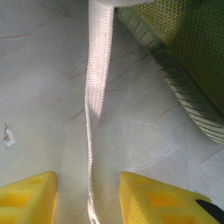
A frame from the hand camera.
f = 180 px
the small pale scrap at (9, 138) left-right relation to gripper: Left
